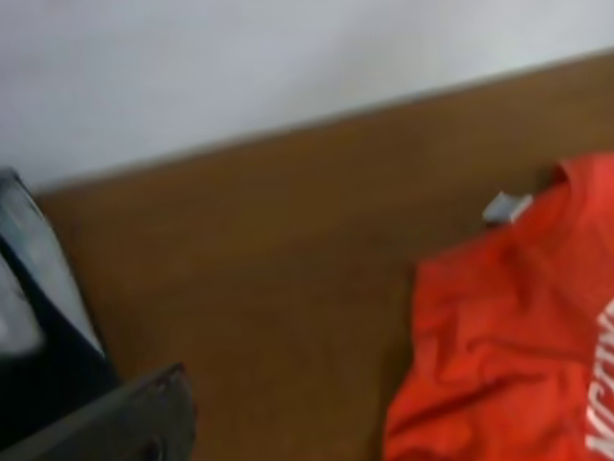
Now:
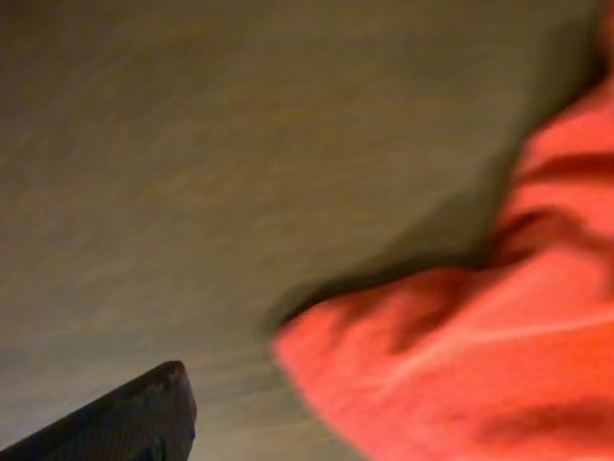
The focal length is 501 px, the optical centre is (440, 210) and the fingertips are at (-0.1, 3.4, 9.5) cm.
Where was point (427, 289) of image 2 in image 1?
out of view
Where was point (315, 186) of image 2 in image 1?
out of view
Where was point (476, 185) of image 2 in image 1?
[362, 454]
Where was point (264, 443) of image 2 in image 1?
out of view
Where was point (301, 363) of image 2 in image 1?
out of view
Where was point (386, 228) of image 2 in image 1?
out of view
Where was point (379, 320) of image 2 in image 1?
out of view
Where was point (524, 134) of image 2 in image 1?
[383, 412]
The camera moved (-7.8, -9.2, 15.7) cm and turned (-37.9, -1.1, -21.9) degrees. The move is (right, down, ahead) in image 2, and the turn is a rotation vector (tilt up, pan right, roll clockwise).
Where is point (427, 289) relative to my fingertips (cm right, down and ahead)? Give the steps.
In image 1: out of view, so can't triangulate
Depth by eye: about 20.6 cm
Right of the camera = (x - centre x) * depth / focal length = (427 - 440) * 20.6 / 501 = -0.5 cm
Down from the camera = (y - centre y) * depth / focal length = (289 - 210) * 20.6 / 501 = 3.2 cm
Offset = (right, down, depth) - fingertips = (-0.5, 3.2, 20.6) - (-0.1, 3.4, 9.5) = (-0.4, -0.2, 11.1) cm
Would the fingertips close on that exact spot? no
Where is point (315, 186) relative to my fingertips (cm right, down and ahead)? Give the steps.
In image 1: out of view, so can't triangulate
Depth by eye: about 20.4 cm
Right of the camera = (x - centre x) * depth / focal length = (315 - 440) * 20.4 / 501 = -5.1 cm
Down from the camera = (y - centre y) * depth / focal length = (186 - 210) * 20.4 / 501 = -1.0 cm
Offset = (right, down, depth) - fingertips = (-5.1, -1.0, 20.4) - (-0.1, 3.4, 9.5) = (-5.0, -4.4, 10.9) cm
Would the fingertips close on that exact spot? no
